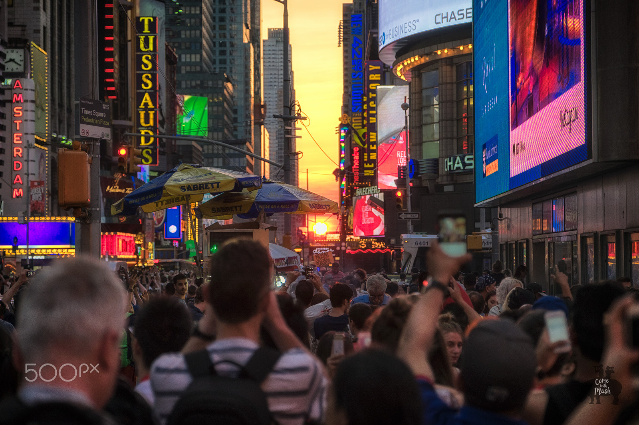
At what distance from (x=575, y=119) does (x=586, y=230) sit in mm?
5055

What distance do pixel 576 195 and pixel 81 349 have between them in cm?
2082

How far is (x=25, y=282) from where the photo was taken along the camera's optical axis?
8828mm

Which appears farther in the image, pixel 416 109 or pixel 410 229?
pixel 416 109

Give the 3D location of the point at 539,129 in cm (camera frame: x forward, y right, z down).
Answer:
(1931, 622, -235)

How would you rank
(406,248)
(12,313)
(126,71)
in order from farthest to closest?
1. (126,71)
2. (406,248)
3. (12,313)

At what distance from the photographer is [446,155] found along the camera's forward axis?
5247 centimetres

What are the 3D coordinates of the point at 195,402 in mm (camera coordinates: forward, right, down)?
(2697, -489, 751)

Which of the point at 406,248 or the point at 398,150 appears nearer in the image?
the point at 406,248

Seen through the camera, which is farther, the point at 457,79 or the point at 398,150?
the point at 398,150

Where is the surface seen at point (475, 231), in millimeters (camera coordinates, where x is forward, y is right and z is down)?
(50594, 11567, 1403)

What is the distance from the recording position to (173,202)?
40.3 ft

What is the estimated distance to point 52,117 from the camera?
5944 centimetres

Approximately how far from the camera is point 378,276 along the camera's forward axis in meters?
10.4

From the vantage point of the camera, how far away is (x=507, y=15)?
77.7 feet

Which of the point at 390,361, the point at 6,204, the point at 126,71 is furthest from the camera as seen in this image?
the point at 126,71

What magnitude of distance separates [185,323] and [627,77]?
1347 cm

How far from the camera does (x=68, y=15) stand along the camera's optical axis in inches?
2566

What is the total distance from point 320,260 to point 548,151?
21915mm

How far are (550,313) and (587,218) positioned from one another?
18.2 meters

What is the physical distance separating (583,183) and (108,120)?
14.5 meters

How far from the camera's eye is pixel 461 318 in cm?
754

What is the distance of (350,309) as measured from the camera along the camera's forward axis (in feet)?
21.4
